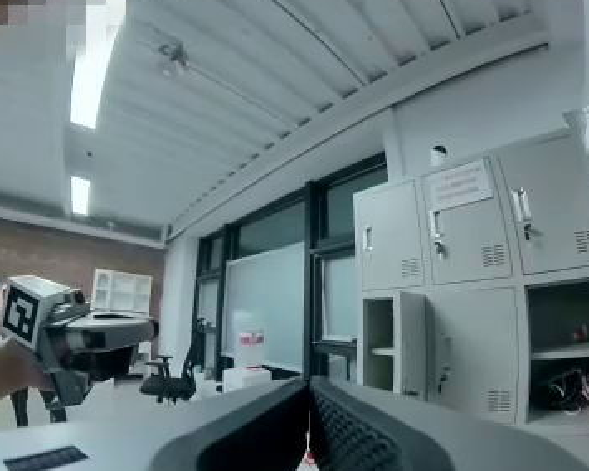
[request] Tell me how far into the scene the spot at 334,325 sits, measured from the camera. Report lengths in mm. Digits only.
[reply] 1957
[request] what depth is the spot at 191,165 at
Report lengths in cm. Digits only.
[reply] 273.9
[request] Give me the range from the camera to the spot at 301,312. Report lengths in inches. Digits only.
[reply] 87.3
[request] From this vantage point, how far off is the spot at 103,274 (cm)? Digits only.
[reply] 371.7
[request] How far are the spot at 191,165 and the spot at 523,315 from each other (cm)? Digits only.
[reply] 304.5
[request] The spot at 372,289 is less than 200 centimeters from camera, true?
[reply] Yes.
